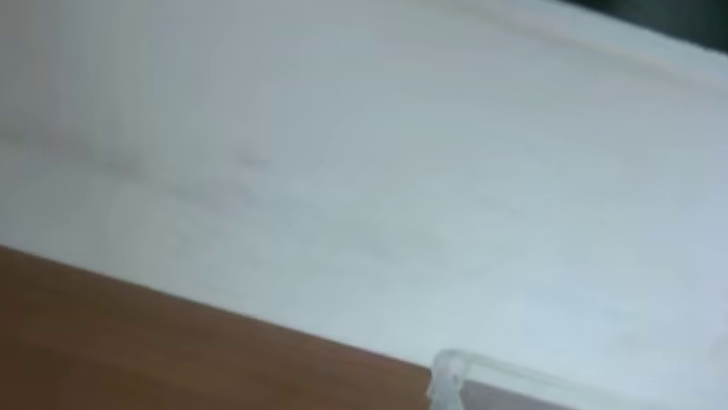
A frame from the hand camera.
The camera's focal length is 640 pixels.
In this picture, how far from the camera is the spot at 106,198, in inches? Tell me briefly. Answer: Approximately 24.3 inches.
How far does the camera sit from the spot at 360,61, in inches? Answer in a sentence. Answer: The camera is 23.5 inches from the spot at 360,61.
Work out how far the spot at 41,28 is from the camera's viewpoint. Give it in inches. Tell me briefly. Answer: About 22.2 inches.
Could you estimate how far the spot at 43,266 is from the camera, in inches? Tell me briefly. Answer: Maybe 24.3 inches.
